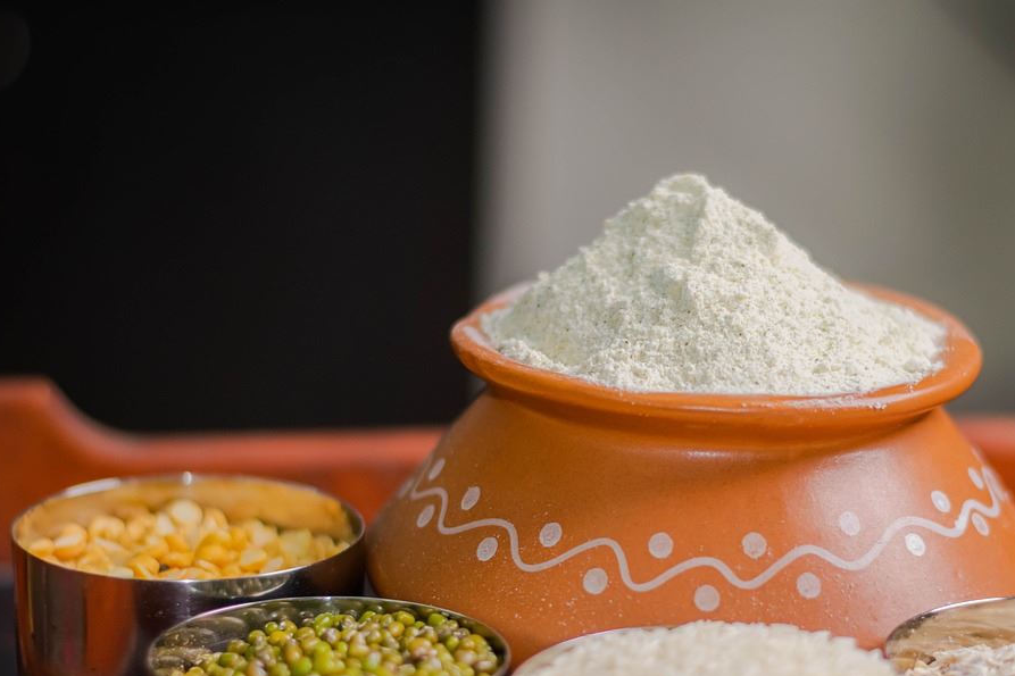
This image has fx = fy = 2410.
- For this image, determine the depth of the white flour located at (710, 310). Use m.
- 0.529 metres
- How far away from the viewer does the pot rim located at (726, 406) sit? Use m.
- 0.503 metres
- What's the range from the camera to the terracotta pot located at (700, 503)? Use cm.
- 51.9 centimetres
